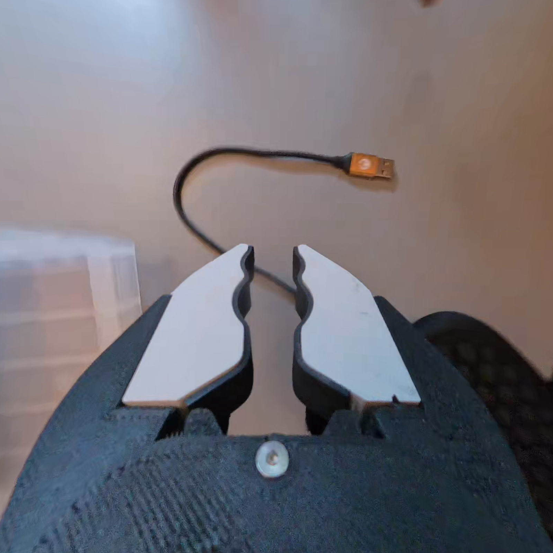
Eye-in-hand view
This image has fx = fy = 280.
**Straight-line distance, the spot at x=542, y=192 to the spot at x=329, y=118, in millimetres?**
166 millimetres

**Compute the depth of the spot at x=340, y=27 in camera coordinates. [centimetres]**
19 centimetres

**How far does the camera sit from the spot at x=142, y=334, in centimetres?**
8 centimetres

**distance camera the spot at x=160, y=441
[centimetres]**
5 centimetres

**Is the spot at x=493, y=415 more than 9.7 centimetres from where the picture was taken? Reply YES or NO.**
YES

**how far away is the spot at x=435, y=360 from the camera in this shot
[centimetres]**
7 centimetres

